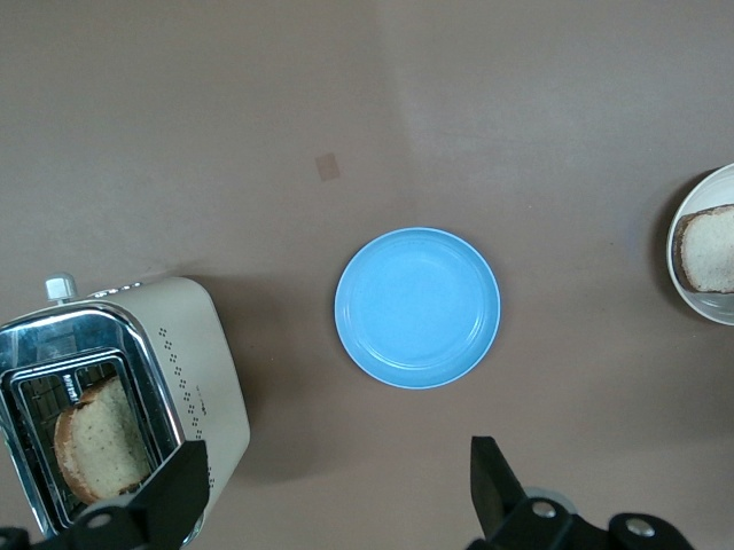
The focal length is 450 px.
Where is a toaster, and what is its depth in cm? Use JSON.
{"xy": [154, 335], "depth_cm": 39.8}
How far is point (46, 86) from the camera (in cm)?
52.3
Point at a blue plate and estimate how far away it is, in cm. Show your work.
Pixel: (416, 308)
Endpoints: (335, 308), (499, 308)
Span in pixels = 499 - 335 = 164 px
Real span ≈ 19.9 cm
Distance from the camera = focal length · real span / span in pixels = 450 · 19.9 / 164 = 54.6 cm
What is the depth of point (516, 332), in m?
0.561
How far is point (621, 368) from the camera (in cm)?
56.6
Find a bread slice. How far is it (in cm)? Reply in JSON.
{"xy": [98, 441], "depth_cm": 37.2}
